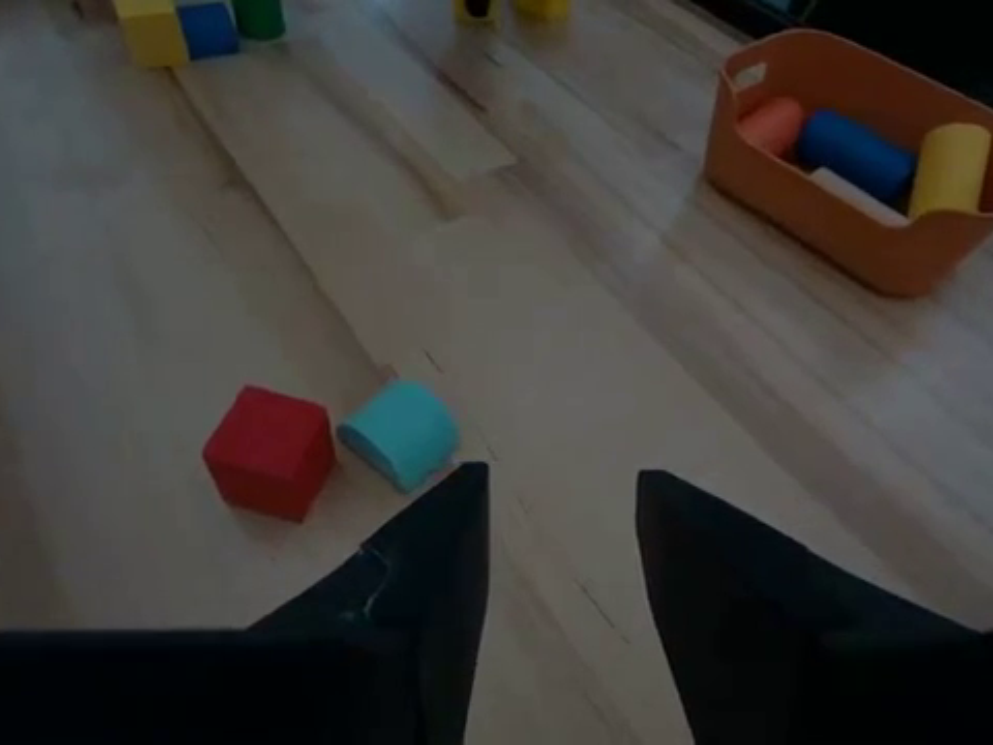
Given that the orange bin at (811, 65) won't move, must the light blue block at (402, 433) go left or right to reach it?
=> right
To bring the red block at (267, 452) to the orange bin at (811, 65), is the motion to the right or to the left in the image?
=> right
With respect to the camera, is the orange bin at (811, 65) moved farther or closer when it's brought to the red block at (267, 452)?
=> closer
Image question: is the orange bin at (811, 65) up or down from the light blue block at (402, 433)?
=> up
